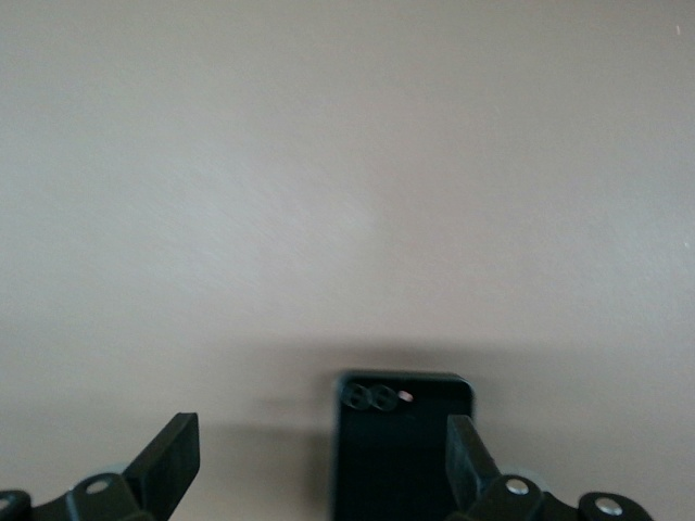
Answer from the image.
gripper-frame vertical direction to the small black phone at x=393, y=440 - down
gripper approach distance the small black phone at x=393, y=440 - 34 mm
